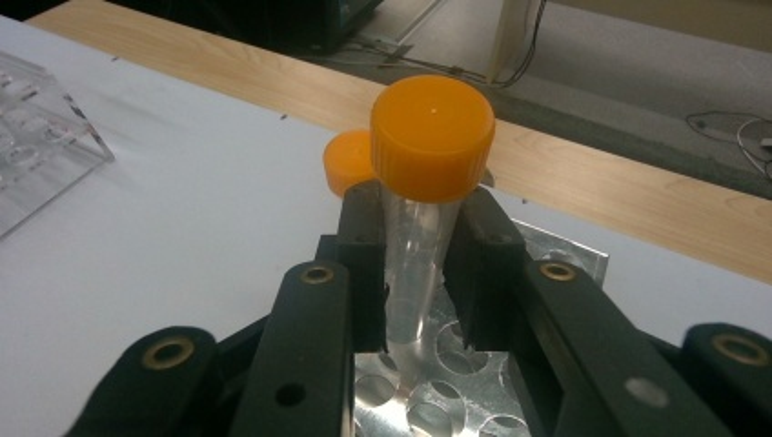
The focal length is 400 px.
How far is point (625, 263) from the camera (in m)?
0.24
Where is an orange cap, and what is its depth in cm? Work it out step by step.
Pixel: (432, 121)
Endpoints: (433, 77), (433, 201)
Apparent size = 201 - 77 = 124 px
Actual size ≈ 2.0 cm
Depth = focal length * actual size / apparent size = 400 * 2.0 / 124 = 6.5 cm
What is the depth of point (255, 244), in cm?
25.1
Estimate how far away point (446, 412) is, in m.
0.13
